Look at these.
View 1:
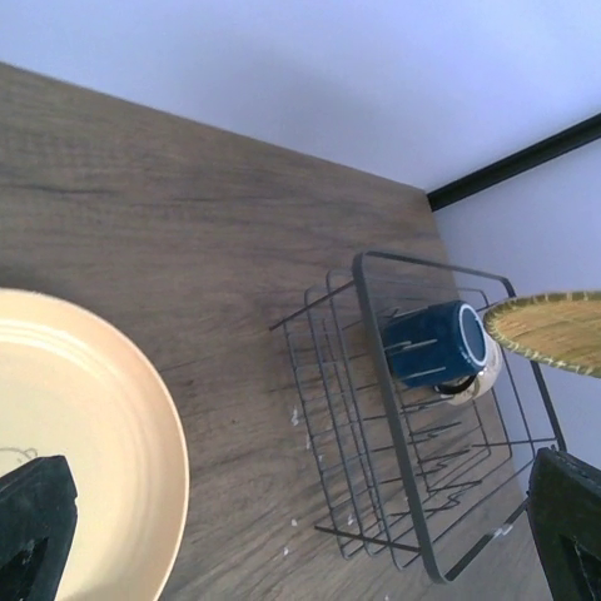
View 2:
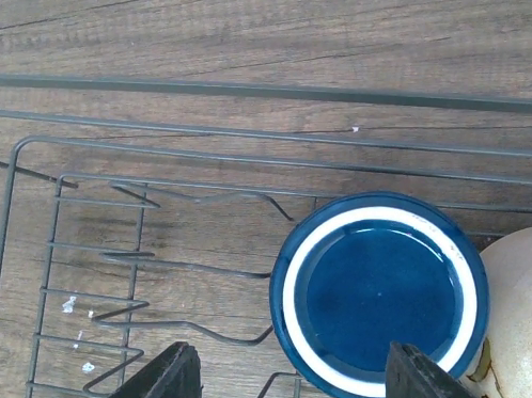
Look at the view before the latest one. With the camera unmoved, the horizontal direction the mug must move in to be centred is left.
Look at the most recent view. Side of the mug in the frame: right.
